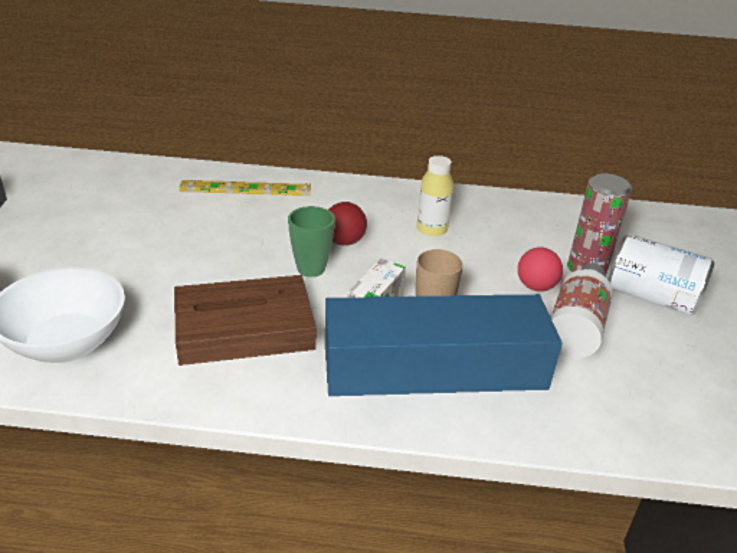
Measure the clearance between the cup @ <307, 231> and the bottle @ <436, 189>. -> Roughly 15.1cm.
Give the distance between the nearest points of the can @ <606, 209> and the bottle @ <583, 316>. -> Roughly 2.4cm.
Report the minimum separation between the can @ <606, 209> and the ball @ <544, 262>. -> Roughly 3.4cm.
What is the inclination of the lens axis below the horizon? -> Roughly 36°.
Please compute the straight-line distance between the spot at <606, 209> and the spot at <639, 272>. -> Roughly 8.7cm.
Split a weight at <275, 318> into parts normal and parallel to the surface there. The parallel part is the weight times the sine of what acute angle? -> Roughly 0°.
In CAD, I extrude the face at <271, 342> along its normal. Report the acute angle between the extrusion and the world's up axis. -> Roughly 90°.
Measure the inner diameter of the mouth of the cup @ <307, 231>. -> Roughly 5.2cm.
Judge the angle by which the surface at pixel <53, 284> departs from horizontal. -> Roughly 66°.
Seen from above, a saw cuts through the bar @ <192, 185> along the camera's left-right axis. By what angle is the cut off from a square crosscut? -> Roughly 87°.
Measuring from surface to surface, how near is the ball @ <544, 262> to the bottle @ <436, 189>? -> Roughly 13.3cm.
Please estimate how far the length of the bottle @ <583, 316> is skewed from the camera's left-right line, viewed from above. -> Roughly 67°.
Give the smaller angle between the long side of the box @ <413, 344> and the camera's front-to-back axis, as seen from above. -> Roughly 83°.
